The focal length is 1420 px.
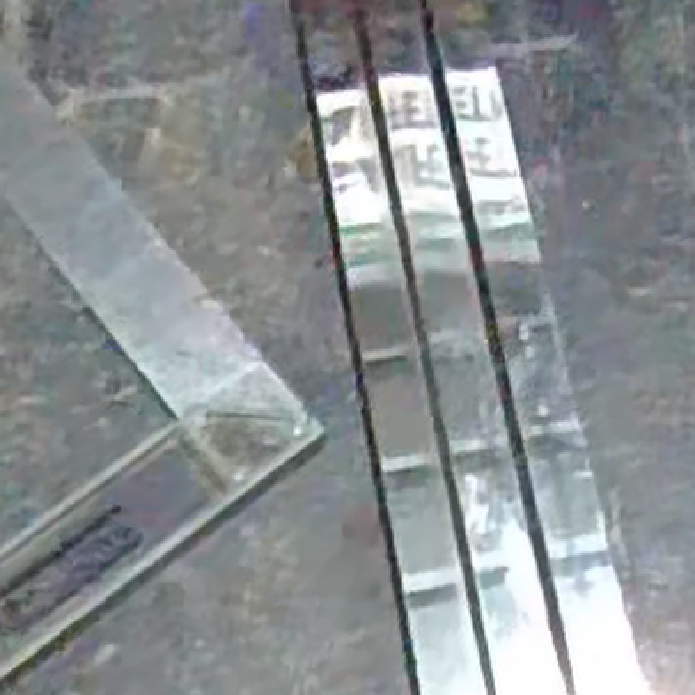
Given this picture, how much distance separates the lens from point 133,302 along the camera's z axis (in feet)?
2.06

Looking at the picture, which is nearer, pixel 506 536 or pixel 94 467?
pixel 506 536

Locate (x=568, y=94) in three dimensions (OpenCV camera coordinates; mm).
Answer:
(101, -116, 646)

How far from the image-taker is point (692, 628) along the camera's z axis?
54.6 cm

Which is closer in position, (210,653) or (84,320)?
(210,653)

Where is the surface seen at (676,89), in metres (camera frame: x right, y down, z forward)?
(0.151, -0.119, 0.644)

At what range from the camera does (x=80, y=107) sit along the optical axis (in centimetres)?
67.5

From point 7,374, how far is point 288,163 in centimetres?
15.5

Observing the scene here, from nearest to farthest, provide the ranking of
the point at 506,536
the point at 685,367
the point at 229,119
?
1. the point at 506,536
2. the point at 685,367
3. the point at 229,119

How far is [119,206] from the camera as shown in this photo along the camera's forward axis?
655 mm

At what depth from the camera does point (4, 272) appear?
0.65 metres

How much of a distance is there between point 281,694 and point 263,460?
0.09 metres

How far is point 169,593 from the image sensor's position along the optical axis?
56.9 cm

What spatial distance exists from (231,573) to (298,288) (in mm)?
129

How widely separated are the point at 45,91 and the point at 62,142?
0.03 meters

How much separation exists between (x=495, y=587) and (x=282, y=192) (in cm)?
21.7

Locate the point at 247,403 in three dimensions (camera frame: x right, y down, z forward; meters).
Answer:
(-0.041, 0.023, 0.595)

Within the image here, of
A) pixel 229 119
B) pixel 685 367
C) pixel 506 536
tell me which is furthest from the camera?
pixel 229 119

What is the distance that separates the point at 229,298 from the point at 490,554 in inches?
6.71

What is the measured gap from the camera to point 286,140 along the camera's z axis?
659 millimetres

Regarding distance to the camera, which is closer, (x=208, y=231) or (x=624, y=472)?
(x=624, y=472)

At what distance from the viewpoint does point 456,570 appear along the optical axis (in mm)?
536

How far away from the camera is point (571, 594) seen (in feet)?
1.72
